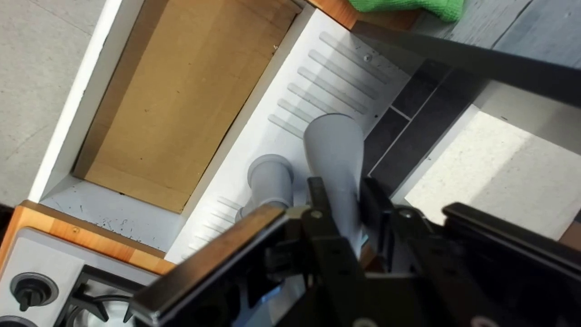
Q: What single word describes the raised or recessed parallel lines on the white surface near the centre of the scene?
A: Ridges
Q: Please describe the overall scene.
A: The photo shows a kitchen setting viewed from above, with a white ridged surface beside an empty rectangular compartment that has a brown base. Grey cylindrical objects and black gripper parts occupy the foreground. Part of a stove with a black knob is visible at the lower left, and a green cloth-like item lies at the top.
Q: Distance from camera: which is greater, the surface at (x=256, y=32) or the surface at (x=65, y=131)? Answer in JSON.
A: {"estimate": "surface at (x=256, y=32)"}
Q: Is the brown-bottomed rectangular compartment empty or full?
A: The brown-bottomed compartment is empty.
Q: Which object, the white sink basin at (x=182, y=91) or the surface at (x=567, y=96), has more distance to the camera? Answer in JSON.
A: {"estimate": "white sink basin at (x=182, y=91)"}
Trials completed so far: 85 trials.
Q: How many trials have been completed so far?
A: A total of 85 trials have been completed so far.
